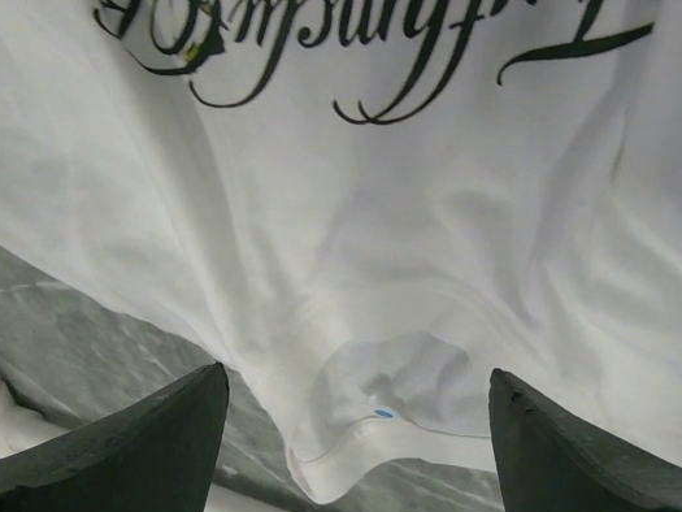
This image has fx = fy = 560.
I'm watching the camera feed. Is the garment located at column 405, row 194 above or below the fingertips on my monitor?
Above.
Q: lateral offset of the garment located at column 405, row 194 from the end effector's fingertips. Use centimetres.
Right by 1.5 centimetres.
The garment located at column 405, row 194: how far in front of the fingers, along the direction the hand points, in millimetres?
About 82 millimetres.
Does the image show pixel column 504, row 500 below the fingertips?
Yes.
